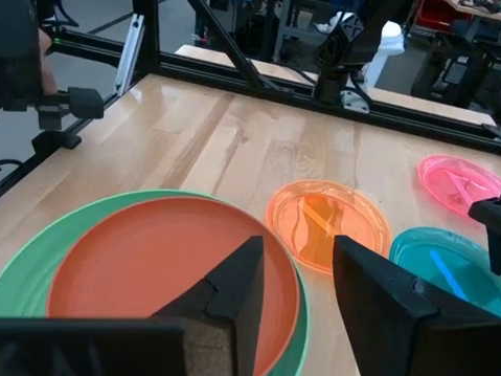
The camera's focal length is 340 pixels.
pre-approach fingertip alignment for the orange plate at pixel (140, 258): 124 millimetres left / 111 millimetres down
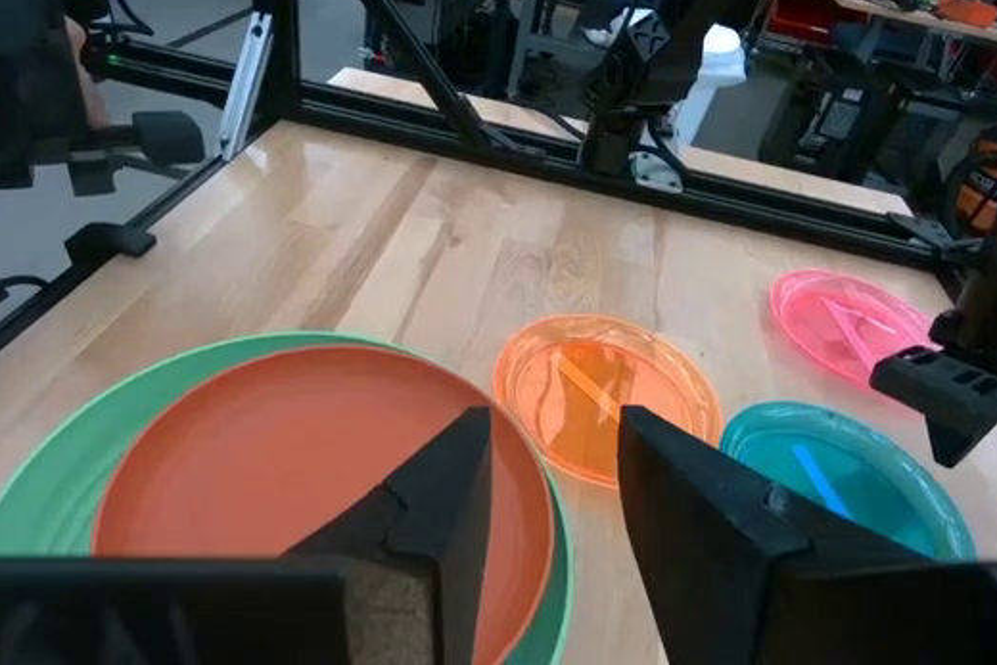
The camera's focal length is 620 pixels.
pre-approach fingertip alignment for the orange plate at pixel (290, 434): 115 millimetres left / 110 millimetres down
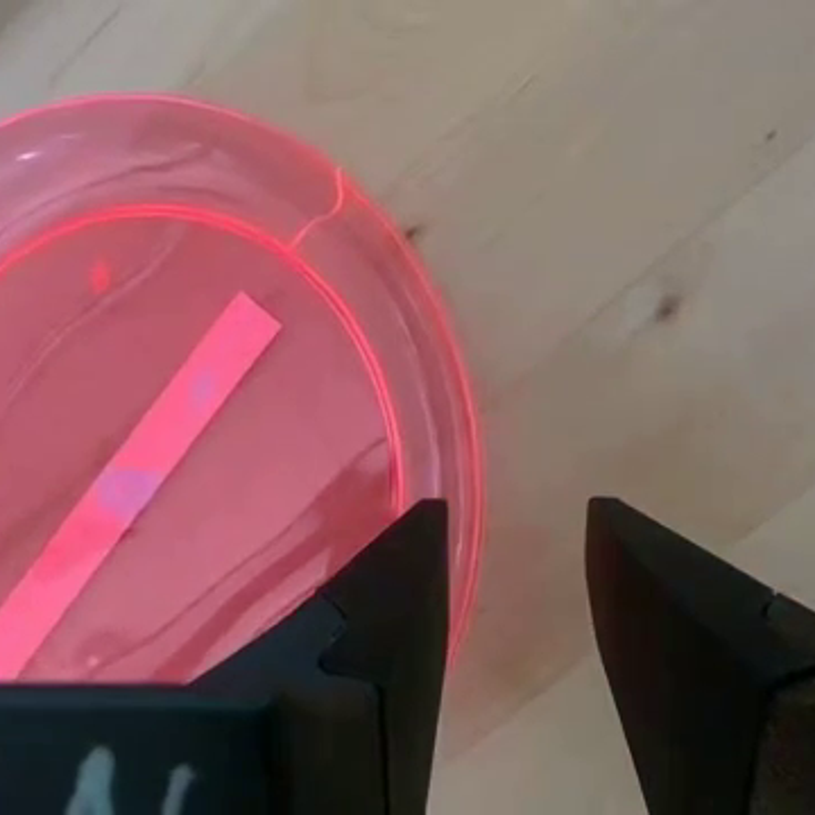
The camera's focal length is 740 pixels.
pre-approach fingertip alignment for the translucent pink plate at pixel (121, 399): 75 millimetres left / 9 millimetres up
